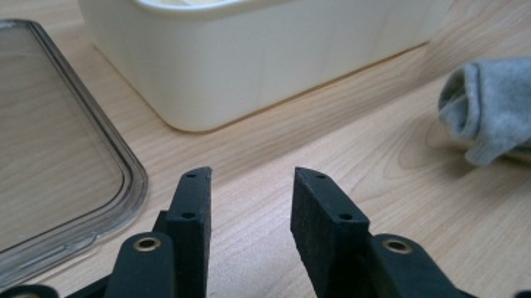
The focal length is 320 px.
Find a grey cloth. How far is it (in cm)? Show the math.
Pixel: (486, 97)
Edge pixels: (485, 60), (485, 163)
Size in pixels = 163 − 60 = 103 px
Physical size ≈ 4.9 cm
Depth = focal length × physical size / size in pixels = 320 × 4.9 / 103 = 15.2 cm
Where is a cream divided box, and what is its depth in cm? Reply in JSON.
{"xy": [216, 57], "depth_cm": 16.2}
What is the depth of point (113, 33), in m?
0.21
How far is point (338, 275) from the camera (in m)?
0.07
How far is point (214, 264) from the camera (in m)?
0.14
